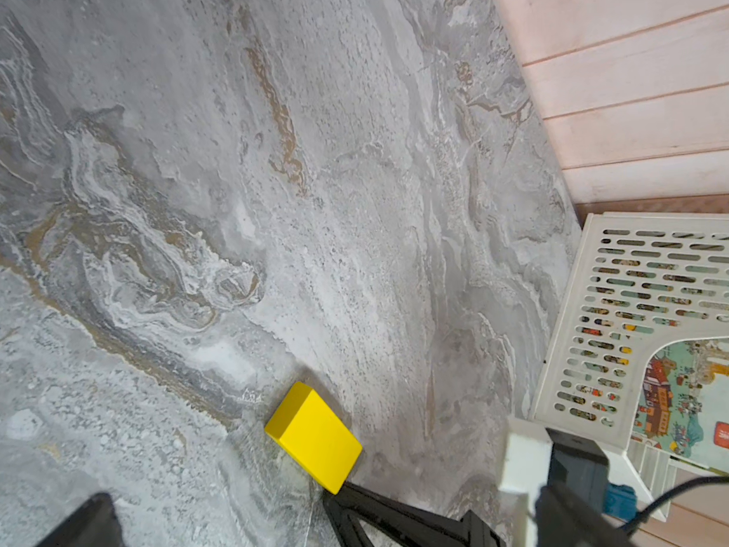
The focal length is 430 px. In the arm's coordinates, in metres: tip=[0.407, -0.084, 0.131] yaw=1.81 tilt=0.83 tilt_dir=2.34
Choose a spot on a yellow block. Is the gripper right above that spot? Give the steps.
Yellow block: pixel (307, 429)
Where the gripper would land: (139, 374)
Offset right in the image ≈ 0.079 m
Offset up in the image ≈ -0.043 m
Image right, in the arm's axes = (cos(yaw), sin(yaw)) = (cos(1.81), sin(1.81)) = (-0.237, 0.972)
Image up, in the arm's axes = (-sin(yaw), cos(yaw)) = (-0.972, -0.237)
Move = offset right × image right + offset up × image up = 0.079 × (-0.237, 0.972) + (-0.043) × (-0.972, -0.237) = (0.023, 0.087) m
Target = tip + move = (0.407, -0.084) + (0.023, 0.087) = (0.430, 0.003) m
Distance to move = √(0.023² + 0.087²) = 0.090 m
Lined up (within 0.02 m)? 0.090 ≥ 0.02, so no
